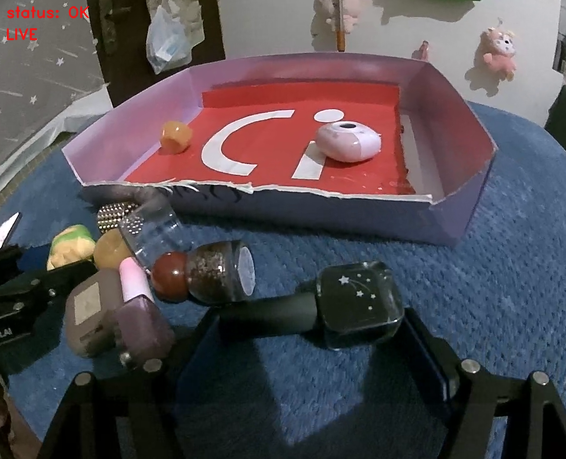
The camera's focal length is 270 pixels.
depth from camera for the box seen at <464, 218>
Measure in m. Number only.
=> 0.119
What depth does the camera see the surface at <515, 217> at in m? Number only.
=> 0.146
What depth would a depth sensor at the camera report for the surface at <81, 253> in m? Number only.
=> 0.148
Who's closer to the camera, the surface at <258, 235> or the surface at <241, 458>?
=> surface at <241, 458>
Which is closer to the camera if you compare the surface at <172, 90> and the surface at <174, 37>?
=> surface at <172, 90>
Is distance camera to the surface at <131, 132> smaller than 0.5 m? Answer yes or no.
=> yes
